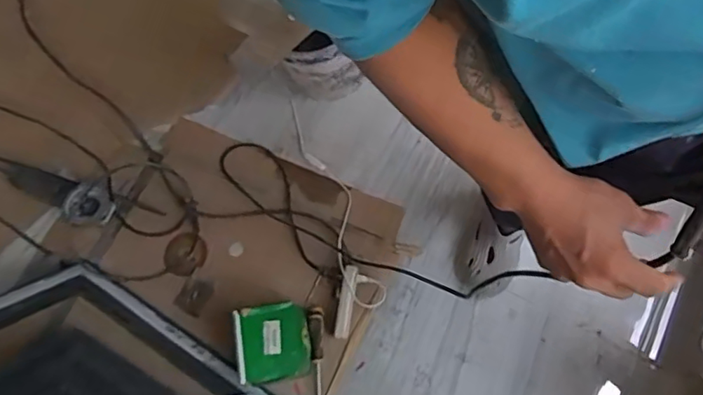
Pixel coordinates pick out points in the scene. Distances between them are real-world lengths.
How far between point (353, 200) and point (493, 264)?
0.349 metres

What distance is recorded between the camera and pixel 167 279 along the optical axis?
1.333m

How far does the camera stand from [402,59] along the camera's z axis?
366mm

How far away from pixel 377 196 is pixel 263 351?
16.02 inches

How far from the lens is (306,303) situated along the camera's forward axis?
1.266 meters

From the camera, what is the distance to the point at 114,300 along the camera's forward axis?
135.1 centimetres

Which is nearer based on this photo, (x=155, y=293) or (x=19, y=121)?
(x=155, y=293)

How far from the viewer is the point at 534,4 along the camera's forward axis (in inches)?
8.73

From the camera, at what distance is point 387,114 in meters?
1.378

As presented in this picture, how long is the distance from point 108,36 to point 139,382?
2.979ft

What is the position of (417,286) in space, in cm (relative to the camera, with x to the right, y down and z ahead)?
(14.9, 19.1, 123.8)

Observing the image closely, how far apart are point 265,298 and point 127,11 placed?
94.1 centimetres

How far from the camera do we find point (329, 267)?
4.128 feet

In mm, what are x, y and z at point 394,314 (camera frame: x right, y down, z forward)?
(99, 250, 1233)

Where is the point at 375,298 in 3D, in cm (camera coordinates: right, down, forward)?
(5.8, 21.3, 123.7)

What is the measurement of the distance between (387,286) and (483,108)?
0.902 meters

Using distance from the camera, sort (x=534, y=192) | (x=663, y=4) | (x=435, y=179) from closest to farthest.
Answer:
1. (x=663, y=4)
2. (x=534, y=192)
3. (x=435, y=179)

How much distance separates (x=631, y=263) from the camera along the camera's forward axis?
1.307 ft

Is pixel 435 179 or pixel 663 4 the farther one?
pixel 435 179

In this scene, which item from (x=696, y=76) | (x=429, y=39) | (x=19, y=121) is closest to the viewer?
(x=696, y=76)

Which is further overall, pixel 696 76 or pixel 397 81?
pixel 397 81

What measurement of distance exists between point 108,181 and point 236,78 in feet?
1.213

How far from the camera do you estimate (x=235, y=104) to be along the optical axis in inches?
56.47
